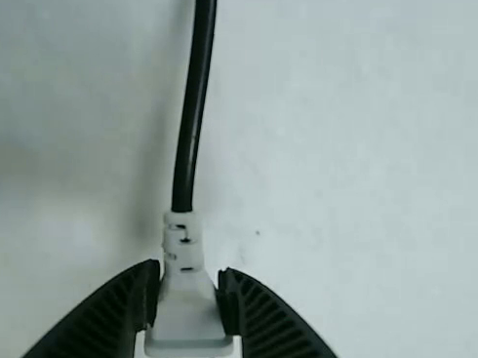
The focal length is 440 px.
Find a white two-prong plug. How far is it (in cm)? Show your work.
Location: (188, 329)
Endpoints: (188, 213), (188, 357)
Size in pixels = 357 − 213 = 144 px
Real size ≈ 3.9 cm
Distance = focal length × real size ÷ size in pixels = 440 × 3.9 ÷ 144 = 11.9 cm
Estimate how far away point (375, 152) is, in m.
0.129
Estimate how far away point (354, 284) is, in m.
0.152
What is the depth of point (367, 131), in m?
0.126
